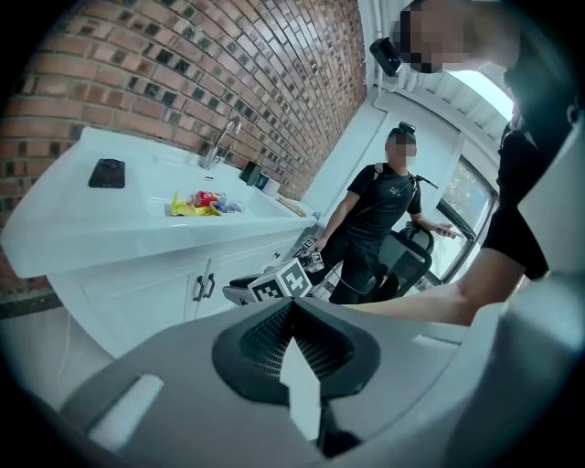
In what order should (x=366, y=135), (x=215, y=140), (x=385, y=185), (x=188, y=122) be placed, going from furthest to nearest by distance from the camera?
1. (x=366, y=135)
2. (x=385, y=185)
3. (x=215, y=140)
4. (x=188, y=122)

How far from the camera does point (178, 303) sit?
1.021 feet

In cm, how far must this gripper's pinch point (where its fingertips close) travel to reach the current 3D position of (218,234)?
19.9

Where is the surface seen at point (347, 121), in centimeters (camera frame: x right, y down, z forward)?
(68.7, -138.0, 136.9)

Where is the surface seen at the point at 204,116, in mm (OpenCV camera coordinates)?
(-363, -482, 415)

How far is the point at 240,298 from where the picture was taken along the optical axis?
270 mm

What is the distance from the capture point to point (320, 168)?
5.423 feet

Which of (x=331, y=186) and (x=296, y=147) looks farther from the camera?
(x=331, y=186)

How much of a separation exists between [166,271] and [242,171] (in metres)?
0.701

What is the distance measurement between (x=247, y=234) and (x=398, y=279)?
3.308 feet

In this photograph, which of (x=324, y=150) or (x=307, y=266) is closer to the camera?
(x=307, y=266)

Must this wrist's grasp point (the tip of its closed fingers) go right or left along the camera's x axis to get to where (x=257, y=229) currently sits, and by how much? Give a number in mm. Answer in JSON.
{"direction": "left", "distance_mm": 96}

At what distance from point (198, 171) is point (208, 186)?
0.078 m

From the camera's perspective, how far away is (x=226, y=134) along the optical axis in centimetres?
55.1

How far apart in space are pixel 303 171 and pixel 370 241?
3.266ft

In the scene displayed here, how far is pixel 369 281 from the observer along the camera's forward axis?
893 millimetres

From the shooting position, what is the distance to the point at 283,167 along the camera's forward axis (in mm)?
1091

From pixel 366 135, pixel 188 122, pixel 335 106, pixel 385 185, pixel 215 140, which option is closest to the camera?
pixel 188 122

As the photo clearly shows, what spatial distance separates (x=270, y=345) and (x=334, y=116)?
5.472 feet

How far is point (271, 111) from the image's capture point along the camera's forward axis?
641mm

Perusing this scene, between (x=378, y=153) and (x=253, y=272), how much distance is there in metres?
1.833

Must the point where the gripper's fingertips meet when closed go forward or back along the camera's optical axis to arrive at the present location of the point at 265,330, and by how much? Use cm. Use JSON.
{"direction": "back", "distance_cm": 4.2}

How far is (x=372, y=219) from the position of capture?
2.516 ft

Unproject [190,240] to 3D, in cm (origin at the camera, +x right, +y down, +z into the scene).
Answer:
(-16.1, 1.3, 19.2)

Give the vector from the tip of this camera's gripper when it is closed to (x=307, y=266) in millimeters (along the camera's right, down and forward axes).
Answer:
(91, 161, 753)

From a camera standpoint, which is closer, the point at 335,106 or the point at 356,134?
the point at 335,106

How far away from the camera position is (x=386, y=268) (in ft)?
3.073
